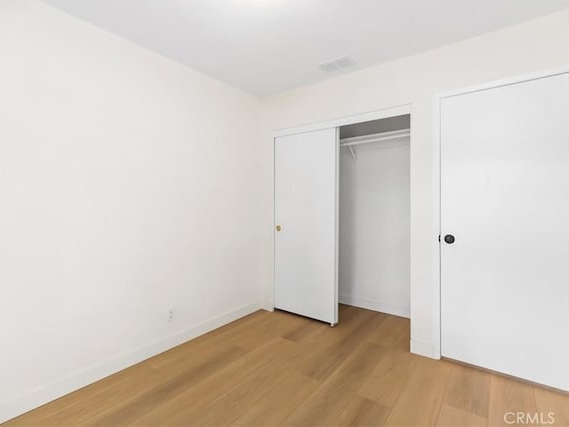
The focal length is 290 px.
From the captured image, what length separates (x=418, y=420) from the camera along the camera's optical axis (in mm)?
1632

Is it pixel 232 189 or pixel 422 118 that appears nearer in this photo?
pixel 422 118

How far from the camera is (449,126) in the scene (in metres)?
2.22

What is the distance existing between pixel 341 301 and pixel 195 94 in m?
2.96

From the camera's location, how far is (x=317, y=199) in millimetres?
3056

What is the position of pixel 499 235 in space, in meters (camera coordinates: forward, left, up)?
(2.03, -1.57, -0.16)

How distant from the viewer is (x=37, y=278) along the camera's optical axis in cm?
185

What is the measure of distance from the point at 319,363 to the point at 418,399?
2.43ft

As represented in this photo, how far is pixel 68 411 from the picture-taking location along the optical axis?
1.79m

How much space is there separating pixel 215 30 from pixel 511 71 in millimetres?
2154

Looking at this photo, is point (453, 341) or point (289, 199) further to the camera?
point (289, 199)

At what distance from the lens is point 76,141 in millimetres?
2008

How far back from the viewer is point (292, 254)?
3.27 m

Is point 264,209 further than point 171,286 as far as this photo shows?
Yes

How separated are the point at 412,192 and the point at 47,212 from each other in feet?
8.75

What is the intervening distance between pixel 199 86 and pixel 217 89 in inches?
8.7

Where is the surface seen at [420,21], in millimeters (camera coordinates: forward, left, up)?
(1951, -948, 1335)

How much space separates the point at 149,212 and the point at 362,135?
2.52 metres

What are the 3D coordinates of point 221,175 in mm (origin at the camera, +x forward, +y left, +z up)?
(3007, 653, 398)

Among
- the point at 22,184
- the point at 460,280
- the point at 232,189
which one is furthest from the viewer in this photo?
the point at 232,189

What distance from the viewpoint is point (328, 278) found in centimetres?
299

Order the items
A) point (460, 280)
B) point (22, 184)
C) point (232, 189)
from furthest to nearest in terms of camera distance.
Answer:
1. point (232, 189)
2. point (460, 280)
3. point (22, 184)

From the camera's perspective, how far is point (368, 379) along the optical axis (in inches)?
80.1
